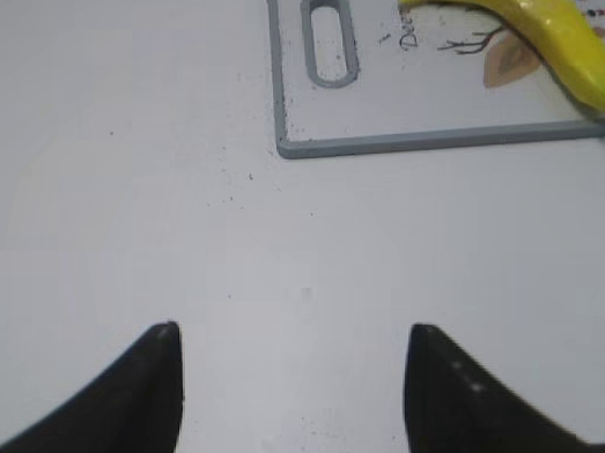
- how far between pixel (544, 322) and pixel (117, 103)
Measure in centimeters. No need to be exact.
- Estimated: 36 cm.
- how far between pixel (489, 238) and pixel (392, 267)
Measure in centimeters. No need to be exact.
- Estimated: 7 cm.
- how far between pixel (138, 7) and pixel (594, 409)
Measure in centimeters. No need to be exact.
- Estimated: 48 cm.
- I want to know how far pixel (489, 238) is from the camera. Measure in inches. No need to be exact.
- Pixel (489, 238) sits about 15 in away.
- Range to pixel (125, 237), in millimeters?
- That's 399 mm.
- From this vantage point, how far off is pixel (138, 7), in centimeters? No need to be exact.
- That's 52 cm.
